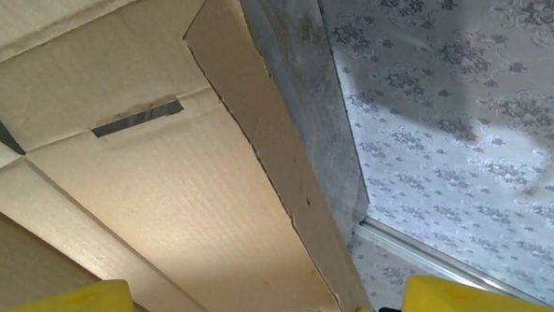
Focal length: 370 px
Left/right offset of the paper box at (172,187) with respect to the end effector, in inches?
2.4 inches to the left.
